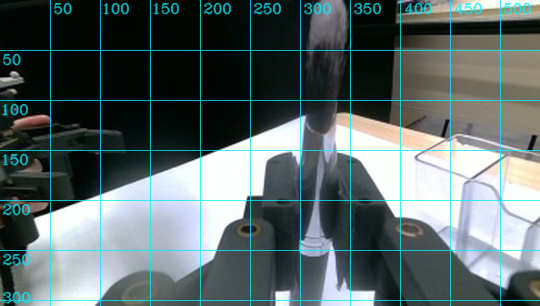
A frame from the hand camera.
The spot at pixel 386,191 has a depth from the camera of 37.5 cm.
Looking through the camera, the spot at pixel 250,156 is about 53.1 cm away.
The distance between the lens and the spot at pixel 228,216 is 38.9 cm.
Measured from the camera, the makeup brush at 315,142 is 7.8 cm away.
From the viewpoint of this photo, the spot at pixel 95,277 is 33.5 cm away.
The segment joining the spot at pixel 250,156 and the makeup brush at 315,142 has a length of 45.6 cm.
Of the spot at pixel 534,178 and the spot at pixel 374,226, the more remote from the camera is the spot at pixel 534,178.
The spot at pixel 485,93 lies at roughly 131.7 cm from the camera.
